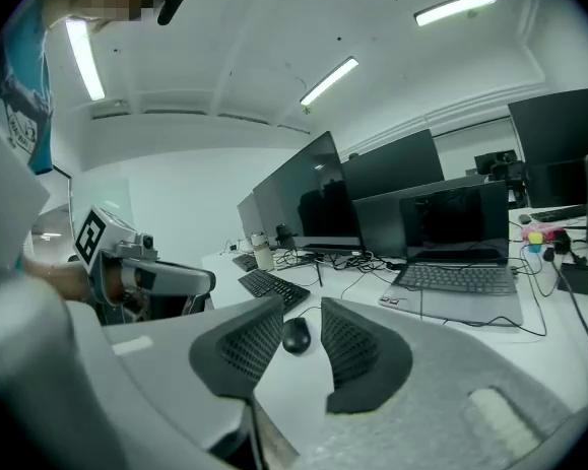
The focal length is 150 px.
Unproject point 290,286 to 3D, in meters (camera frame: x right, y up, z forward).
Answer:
(-0.011, -0.178, 0.517)

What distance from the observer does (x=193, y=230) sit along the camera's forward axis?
2.11 m

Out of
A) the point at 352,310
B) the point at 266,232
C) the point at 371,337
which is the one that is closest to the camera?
the point at 371,337

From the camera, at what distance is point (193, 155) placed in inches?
85.32

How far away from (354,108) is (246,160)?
249.8 centimetres

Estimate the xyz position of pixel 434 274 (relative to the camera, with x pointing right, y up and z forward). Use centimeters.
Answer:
(37.1, -11.3, 31.7)

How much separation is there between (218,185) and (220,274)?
1980mm

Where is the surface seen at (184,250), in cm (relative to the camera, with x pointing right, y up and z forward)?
(-161.3, -24.4, 201.5)

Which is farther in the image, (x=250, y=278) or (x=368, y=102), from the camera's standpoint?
(x=368, y=102)

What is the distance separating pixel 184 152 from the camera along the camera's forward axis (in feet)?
6.83

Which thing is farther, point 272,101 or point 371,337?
point 272,101

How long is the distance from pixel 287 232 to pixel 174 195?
2286mm

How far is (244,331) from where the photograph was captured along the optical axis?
7.3 centimetres

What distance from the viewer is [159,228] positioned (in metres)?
1.84

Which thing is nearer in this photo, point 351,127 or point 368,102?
point 368,102

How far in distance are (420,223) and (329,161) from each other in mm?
332

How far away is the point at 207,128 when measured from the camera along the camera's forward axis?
2314 millimetres

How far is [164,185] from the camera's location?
6.225 ft

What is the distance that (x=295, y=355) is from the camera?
0.27m

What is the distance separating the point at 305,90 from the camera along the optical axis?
232.8 cm

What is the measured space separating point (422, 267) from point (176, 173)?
2.99 meters

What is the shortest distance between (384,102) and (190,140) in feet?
11.78

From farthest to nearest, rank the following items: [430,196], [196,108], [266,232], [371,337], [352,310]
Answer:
[196,108] → [266,232] → [430,196] → [352,310] → [371,337]
